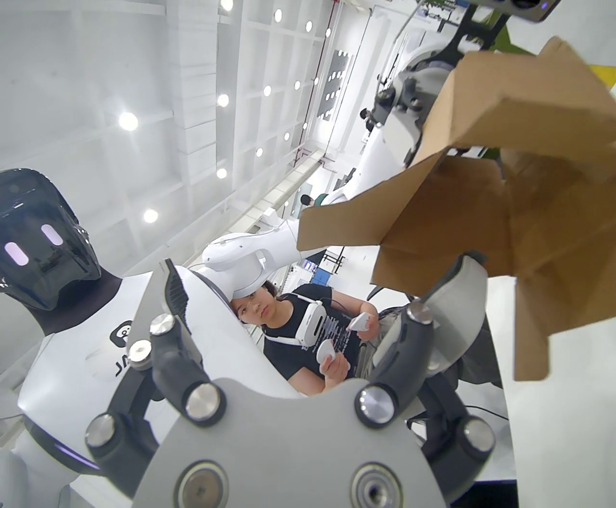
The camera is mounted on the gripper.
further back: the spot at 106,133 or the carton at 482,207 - the spot at 106,133
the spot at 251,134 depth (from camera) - 4.80 meters
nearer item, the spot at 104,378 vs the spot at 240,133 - the spot at 104,378
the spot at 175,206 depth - 4.26 meters
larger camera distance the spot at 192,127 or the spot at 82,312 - the spot at 192,127
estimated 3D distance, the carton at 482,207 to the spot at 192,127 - 4.55 meters
